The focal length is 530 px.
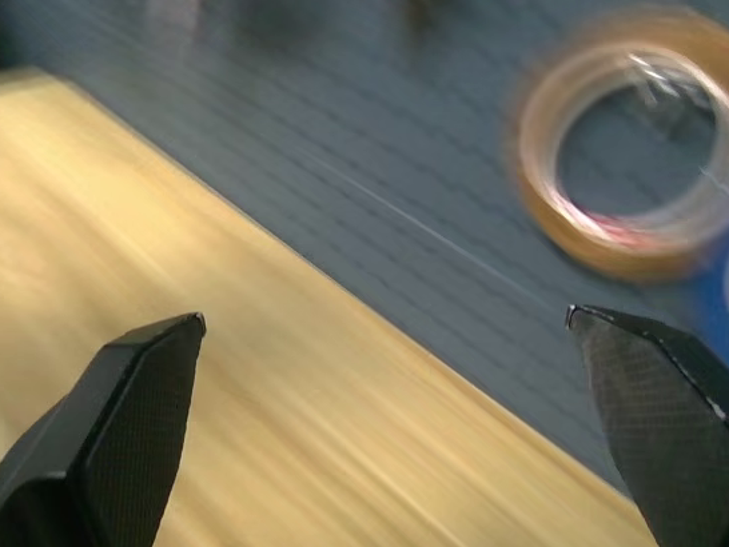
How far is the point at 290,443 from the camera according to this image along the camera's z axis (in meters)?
0.31

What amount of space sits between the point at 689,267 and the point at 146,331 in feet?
0.73

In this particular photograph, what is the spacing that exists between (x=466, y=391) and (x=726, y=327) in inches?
6.38

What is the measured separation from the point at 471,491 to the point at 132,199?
349 millimetres

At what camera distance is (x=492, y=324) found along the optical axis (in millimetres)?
314

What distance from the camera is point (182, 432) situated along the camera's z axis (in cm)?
9.0

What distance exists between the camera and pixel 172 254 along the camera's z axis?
401 millimetres

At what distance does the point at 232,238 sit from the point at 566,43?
28.6cm

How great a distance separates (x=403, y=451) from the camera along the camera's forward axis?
31.9 centimetres

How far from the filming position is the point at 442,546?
11.19 inches

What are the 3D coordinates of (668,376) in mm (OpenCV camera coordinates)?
(43, 15, 76)

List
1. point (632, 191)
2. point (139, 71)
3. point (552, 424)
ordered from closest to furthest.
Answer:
point (632, 191)
point (552, 424)
point (139, 71)

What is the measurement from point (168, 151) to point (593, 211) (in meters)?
0.37

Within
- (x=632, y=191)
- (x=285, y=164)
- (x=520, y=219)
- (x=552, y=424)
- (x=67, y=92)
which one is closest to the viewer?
(x=632, y=191)

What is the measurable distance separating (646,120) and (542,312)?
0.11 metres

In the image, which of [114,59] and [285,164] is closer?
[285,164]

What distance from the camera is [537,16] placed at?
0.23 m

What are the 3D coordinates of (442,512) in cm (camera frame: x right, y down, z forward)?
(4.4, 13.6, 29.7)

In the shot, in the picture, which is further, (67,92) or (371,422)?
(67,92)

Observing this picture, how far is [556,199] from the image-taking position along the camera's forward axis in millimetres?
251

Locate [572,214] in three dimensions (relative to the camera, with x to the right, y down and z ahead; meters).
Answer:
(0.096, -0.028, 0.250)

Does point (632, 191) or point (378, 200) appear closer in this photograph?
point (632, 191)

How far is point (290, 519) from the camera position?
277mm
